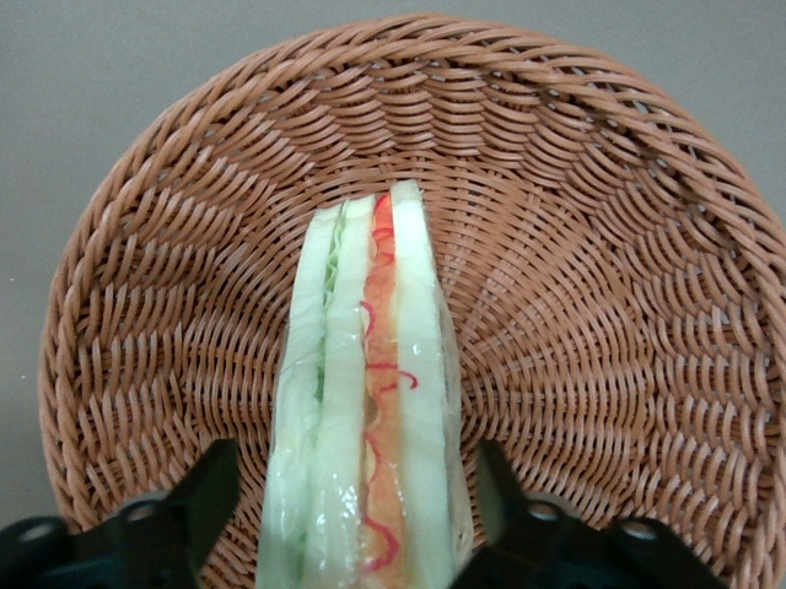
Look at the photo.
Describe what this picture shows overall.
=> A round, brown woven basket sits on a plain grey surface, seen from above. Inside it is a sandwich in clear wrap, with white bread and layers of green and orange filling. Two dark gripper fingers reach in from the bottom edge of the picture.
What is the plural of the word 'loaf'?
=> Loaves
From the wrist camera's point of view, how high or low is the sandwich @ <370, 406> relative to the gripper's aim, in inches? Just the number. Use signs: + is up.
=> 1.1
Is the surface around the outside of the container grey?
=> Yes, the surface around it is grey.
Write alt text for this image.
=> A sandwich in clear wrap lies in a round wicker basket between two black gripper fingers.
How far to the side of the end effector does the sandwich @ <370, 406> lie, in inches? Just the number. Positive means right.
=> 0.2
